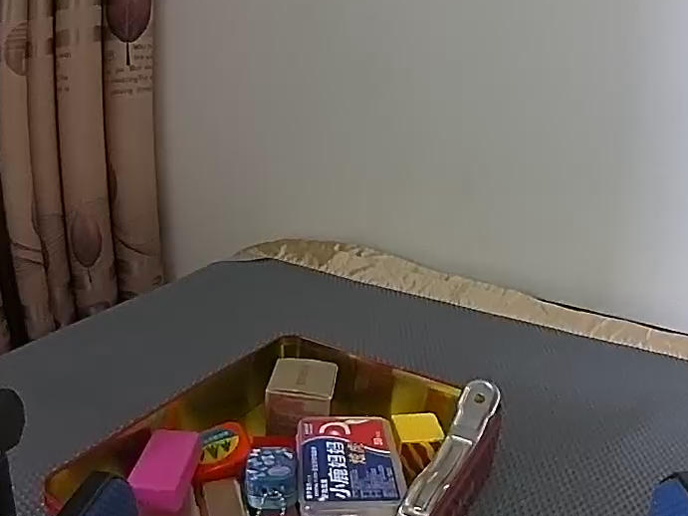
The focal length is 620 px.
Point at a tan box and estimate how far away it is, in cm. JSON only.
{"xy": [302, 391], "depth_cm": 43.7}
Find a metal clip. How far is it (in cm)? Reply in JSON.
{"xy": [444, 469], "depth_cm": 36.3}
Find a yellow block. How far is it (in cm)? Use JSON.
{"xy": [419, 426], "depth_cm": 42.9}
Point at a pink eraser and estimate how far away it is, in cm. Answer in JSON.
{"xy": [162, 469], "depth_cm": 35.8}
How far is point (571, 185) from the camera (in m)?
0.658
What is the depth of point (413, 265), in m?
0.762
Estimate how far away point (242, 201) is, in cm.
84.8
